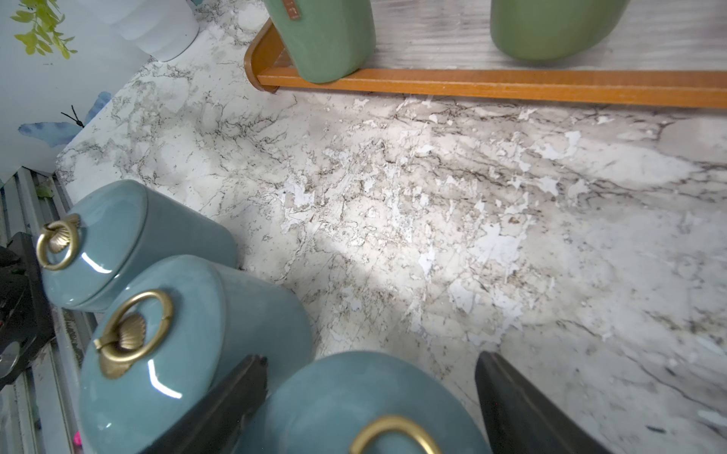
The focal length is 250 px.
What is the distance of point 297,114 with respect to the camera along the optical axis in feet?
0.839

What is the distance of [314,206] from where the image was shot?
0.671ft

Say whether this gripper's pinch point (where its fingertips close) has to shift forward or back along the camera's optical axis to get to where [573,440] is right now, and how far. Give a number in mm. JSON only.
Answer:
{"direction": "back", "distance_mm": 38}

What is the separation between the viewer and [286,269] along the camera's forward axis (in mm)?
191

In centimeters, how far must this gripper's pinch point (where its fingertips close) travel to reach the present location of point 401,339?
5.7

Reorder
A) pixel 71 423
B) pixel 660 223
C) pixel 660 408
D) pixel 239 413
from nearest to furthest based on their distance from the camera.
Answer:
pixel 239 413 < pixel 660 408 < pixel 660 223 < pixel 71 423

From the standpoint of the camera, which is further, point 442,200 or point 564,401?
point 442,200

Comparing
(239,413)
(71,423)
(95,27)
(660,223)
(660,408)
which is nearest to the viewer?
(239,413)

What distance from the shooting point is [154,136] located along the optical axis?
13.15 inches

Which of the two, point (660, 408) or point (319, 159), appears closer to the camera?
point (660, 408)

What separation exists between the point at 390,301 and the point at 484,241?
66 mm

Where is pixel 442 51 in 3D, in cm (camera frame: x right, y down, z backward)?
(6.7, -14.1, -22.0)

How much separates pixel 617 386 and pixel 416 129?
0.584 ft

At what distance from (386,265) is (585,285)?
0.105m

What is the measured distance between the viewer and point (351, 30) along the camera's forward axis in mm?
192

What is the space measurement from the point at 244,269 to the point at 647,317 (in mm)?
244

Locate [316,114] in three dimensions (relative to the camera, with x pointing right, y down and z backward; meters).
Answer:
(-0.047, -0.100, -0.245)

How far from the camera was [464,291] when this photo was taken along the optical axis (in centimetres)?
14.6

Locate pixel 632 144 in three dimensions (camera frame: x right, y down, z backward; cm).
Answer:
(15.5, -4.4, -14.7)

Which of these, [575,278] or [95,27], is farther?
[95,27]

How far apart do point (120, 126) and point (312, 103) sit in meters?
0.340

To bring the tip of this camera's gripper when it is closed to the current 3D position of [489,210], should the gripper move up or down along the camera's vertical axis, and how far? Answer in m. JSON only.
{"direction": "up", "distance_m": 0.059}

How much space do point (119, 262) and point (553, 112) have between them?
273 millimetres

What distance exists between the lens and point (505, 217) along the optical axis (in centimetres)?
15.4

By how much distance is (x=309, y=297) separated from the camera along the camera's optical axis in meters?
0.176

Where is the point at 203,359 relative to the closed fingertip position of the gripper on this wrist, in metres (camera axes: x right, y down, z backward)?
(-0.059, -0.006, 0.004)

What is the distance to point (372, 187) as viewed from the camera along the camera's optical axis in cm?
19.3
